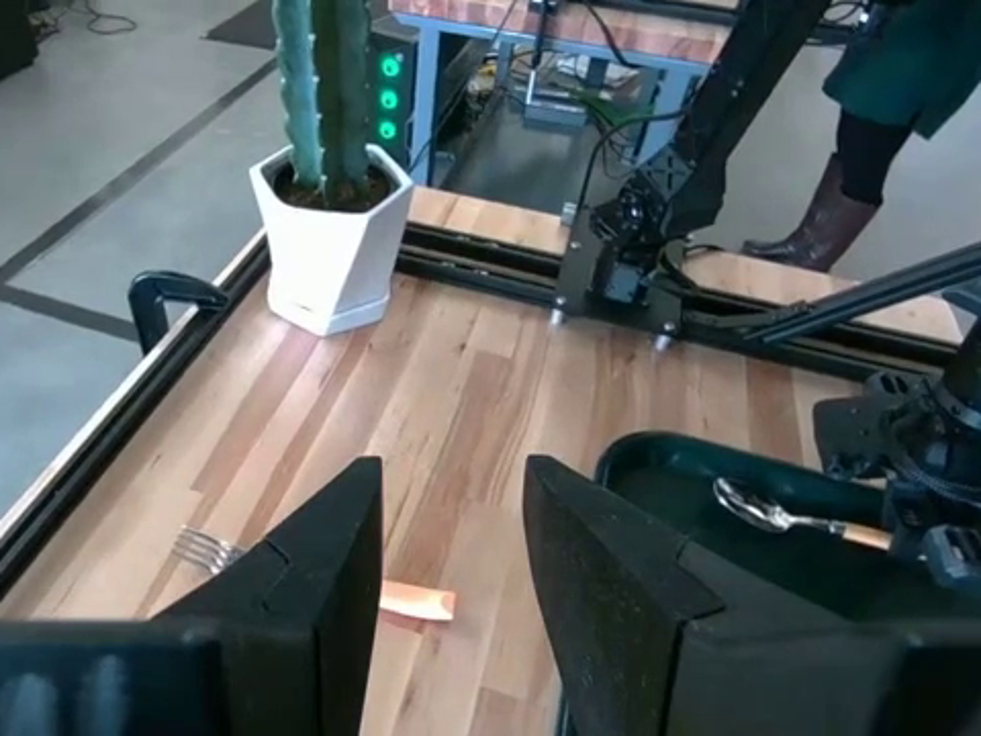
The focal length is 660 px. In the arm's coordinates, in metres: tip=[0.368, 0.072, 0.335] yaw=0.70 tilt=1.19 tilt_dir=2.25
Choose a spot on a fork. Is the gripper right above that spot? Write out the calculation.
Fork: pixel (209, 550)
Where the gripper would land: below the picture
Gap right in the picture ≈ -0.138 m
Gap up in the picture ≈ 0.204 m
Picture right, in the arm's axes = (cos(yaw), sin(yaw)) = (cos(0.70), sin(0.70)) = (0.765, 0.644)
Picture up, in the arm's axes = (-sin(yaw), cos(yaw)) = (-0.644, 0.765)
Move = gap right × picture right + gap up × picture up = -0.138 × (0.765, 0.644) + 0.204 × (-0.644, 0.765) = (-0.237, 0.067) m
New position = tip + move = (0.368, 0.072) + (-0.237, 0.067) = (0.131, 0.139) m
Distance to move = √((-0.237)² + 0.067²) = 0.246 m
Lined up (within 0.02 m)? 0.246 ≥ 0.02, so no
